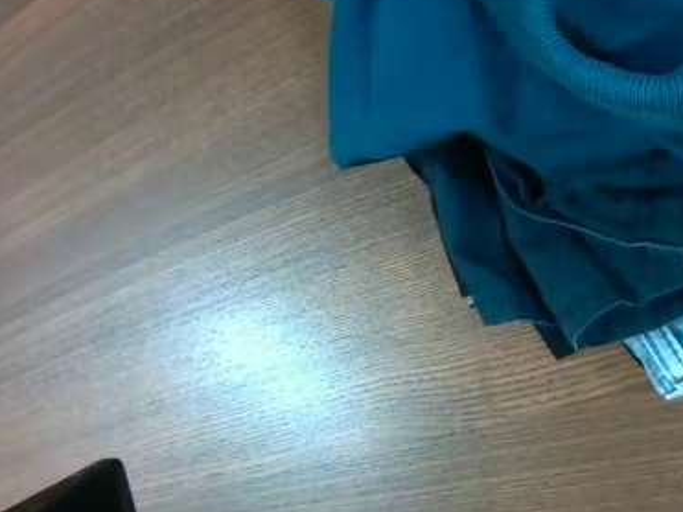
Can you tell if the spot at pixel (11,155) is closer to the camera than the spot at pixel (243,140)?
A) Yes
B) No
B)
Can you tell if the spot at pixel (328,203) is closer to the camera than the spot at pixel (358,157)?
A) Yes
B) No
B)
Measure the straight-line distance from the spot at pixel (85,225) to the spot at pixel (243,140).
A) 0.645 metres
B) 0.308 metres
C) 1.351 metres
D) 0.147 metres
D)
The spot at pixel (142,197) from the spot at pixel (358,157), distance?
A) 0.400 metres
B) 0.630 metres
C) 0.253 metres
C)
How far does the camera sit from the spot at pixel (85,225)?
A) 0.043 metres
B) 0.206 metres
C) 0.095 metres
D) 0.450 metres
D)
Let me know the depth of the spot at pixel (142,197).
A) 0.421 metres
B) 0.301 metres
A)
Determine whether the spot at pixel (137,150) is located at a distance greater than 1 metre from the camera.
A) No
B) Yes
A)
